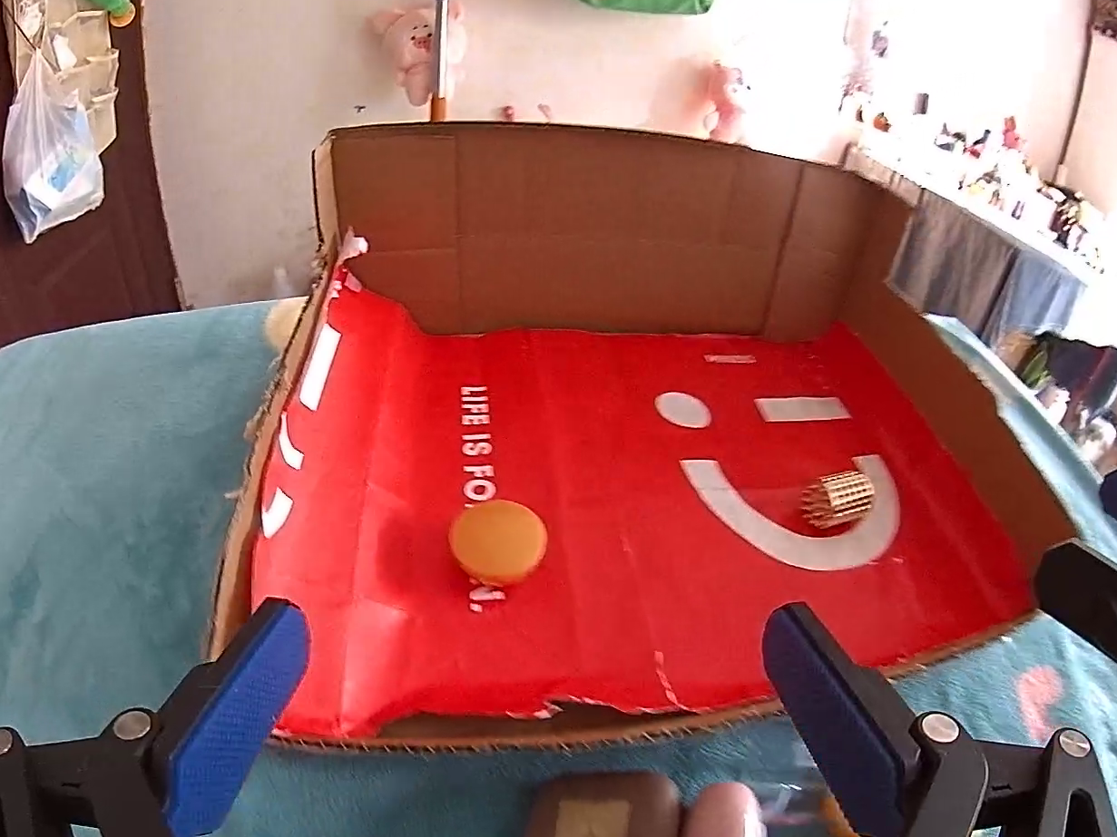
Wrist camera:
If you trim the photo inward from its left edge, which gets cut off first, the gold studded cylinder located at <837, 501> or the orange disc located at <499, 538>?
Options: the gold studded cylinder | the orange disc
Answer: the orange disc
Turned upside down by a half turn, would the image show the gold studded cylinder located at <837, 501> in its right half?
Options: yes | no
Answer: no
